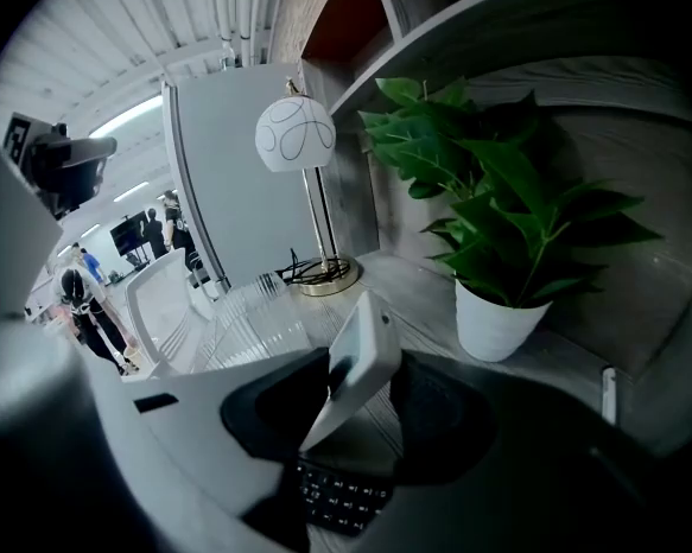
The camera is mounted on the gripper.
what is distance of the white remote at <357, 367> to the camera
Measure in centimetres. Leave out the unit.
8.0

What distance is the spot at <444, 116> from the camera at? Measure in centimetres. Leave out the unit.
12.1

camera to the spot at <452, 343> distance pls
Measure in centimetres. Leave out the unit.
20.8

